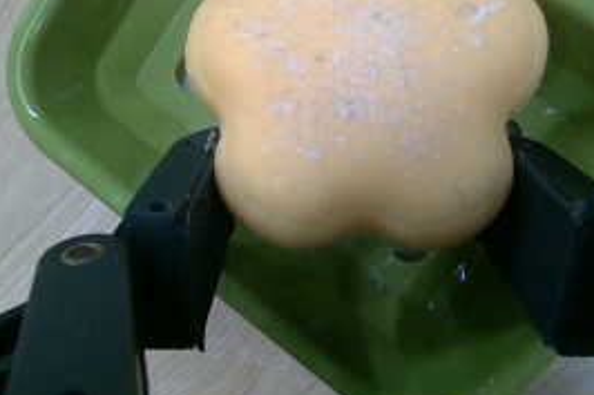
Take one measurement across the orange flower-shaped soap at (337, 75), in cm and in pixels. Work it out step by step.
True size: about 5.3 cm
Edge pixels: (188, 73), (538, 79)
Apparent size = sqrt((538 - 188)^2 + (79 - 73)^2) = 350 px
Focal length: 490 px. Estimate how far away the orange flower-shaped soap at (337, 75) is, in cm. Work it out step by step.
Depth = focal length * true size / apparent size = 490 * 5.3 / 350 = 7.4 cm
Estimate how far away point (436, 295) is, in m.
0.12
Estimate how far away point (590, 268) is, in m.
0.07
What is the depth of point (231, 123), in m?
0.07
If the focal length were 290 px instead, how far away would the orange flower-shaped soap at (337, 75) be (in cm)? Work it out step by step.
Depth = focal length * true size / apparent size = 290 * 5.3 / 350 = 4.4 cm
